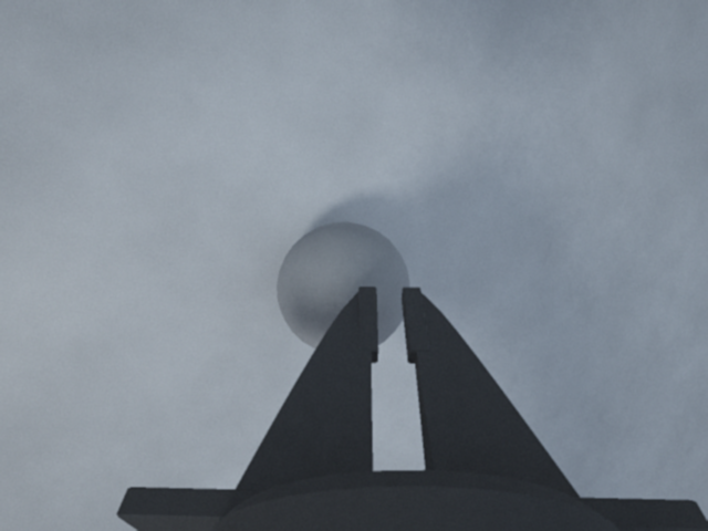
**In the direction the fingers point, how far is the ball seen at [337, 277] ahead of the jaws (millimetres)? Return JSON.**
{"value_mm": 13}

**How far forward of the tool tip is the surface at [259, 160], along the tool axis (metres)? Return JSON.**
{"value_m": 0.079}

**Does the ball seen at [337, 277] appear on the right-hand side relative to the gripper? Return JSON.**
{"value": false}

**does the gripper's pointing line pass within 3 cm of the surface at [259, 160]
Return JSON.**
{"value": false}

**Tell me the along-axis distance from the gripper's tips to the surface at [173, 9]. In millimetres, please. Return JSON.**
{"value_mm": 100}

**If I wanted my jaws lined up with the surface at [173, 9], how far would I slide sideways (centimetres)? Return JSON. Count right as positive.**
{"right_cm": -9.7}

